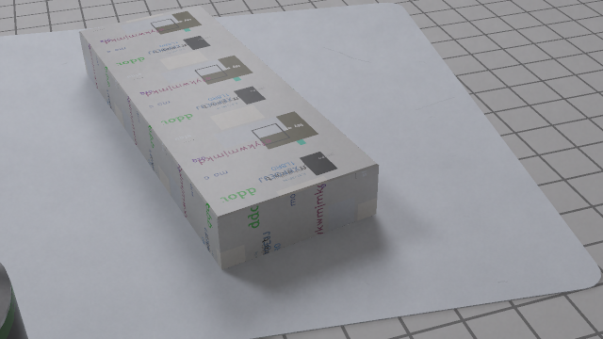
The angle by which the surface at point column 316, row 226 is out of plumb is 0°.
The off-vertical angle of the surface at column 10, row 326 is 0°.
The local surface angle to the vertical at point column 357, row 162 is 90°.
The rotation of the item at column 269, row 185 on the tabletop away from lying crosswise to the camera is 61°.
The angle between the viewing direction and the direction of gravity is 55°.
